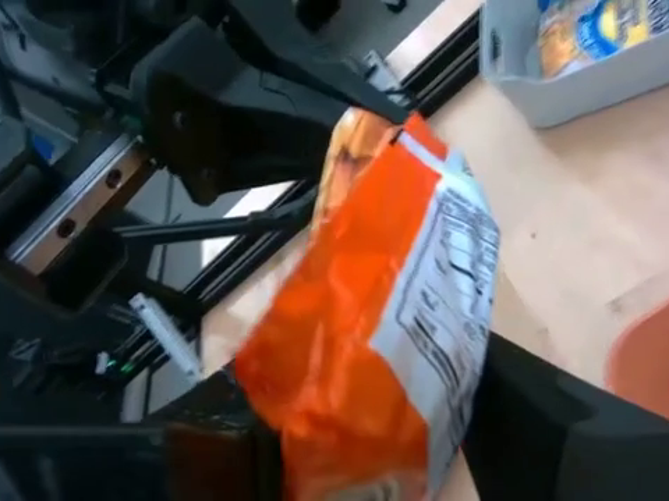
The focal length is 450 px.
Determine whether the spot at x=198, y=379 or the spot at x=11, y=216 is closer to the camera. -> The spot at x=11, y=216 is nearer.
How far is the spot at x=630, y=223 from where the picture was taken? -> Roughly 329 millimeters.
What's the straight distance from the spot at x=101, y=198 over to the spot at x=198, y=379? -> My estimate is 538 millimeters.
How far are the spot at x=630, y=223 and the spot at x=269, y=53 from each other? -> Somewhere around 304 millimeters.
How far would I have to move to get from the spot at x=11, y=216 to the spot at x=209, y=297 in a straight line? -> About 572 millimeters apart.
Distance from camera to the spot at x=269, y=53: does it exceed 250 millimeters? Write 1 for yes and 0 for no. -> 0
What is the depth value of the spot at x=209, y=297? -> Estimated at 680 millimeters.
